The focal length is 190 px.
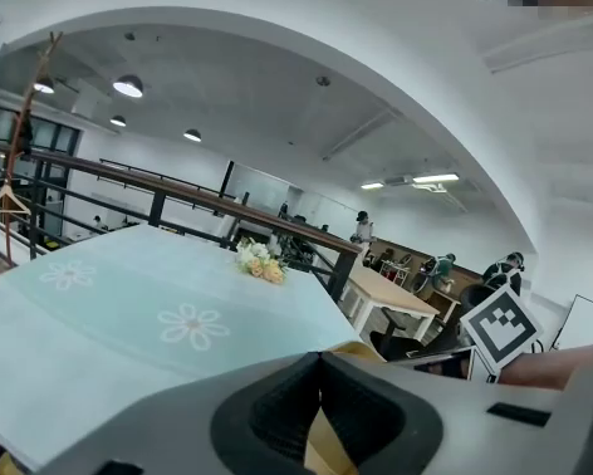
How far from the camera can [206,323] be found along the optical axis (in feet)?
1.30

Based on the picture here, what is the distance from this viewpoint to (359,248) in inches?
50.24

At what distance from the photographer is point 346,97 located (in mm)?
3130

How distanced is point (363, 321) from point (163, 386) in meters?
1.22

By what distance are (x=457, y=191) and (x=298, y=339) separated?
5312mm

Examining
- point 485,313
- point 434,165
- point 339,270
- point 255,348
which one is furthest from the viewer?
point 434,165

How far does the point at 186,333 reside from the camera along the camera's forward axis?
0.34m

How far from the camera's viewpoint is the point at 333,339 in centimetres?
49.6

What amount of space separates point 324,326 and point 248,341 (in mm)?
272

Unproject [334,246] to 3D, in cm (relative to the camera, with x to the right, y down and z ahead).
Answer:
(25.1, 6.0, 123.2)

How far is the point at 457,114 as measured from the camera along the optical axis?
1.14 metres

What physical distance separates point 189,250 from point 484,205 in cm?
526.9

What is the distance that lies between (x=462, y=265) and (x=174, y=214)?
8.46 metres

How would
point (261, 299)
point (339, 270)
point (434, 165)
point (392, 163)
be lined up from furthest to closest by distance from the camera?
point (392, 163) > point (434, 165) > point (339, 270) > point (261, 299)

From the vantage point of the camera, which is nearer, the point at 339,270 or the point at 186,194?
the point at 186,194

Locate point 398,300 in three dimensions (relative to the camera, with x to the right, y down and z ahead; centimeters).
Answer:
(76.3, 46.7, 124.8)

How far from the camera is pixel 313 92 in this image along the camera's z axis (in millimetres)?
3341

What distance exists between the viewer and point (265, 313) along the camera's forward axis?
20.77 inches

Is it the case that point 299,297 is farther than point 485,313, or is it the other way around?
point 299,297

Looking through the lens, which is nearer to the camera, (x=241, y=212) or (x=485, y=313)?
(x=485, y=313)

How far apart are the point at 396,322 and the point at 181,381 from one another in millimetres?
1160

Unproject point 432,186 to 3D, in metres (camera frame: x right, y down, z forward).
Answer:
(2.867, -1.166, 3.462)

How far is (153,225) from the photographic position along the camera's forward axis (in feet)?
3.36
